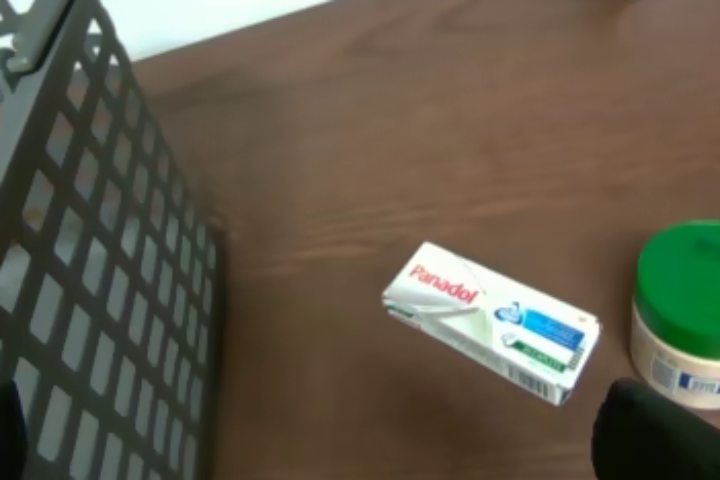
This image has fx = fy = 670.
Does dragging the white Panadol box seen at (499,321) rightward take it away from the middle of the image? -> yes
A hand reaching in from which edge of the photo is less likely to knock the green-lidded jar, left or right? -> left
